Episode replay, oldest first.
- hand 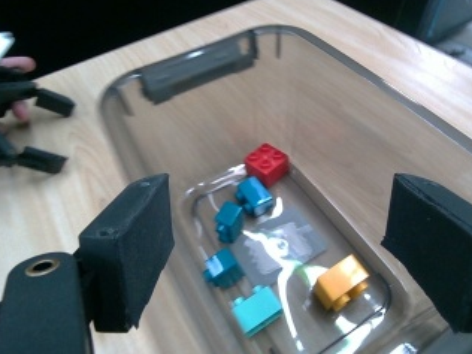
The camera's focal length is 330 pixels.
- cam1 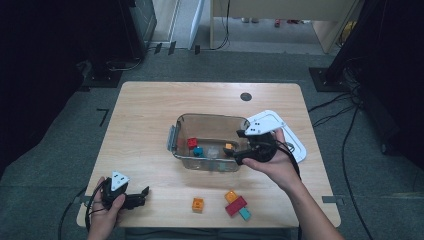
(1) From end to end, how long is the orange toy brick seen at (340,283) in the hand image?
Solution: A ruler laid along the orange toy brick seen at (340,283) in the hand image would read about 0.039 m.
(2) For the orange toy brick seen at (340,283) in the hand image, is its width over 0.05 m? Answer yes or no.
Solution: no
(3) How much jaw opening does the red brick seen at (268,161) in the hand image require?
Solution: Width-wise, the red brick seen at (268,161) in the hand image comes in at 0.037 m.
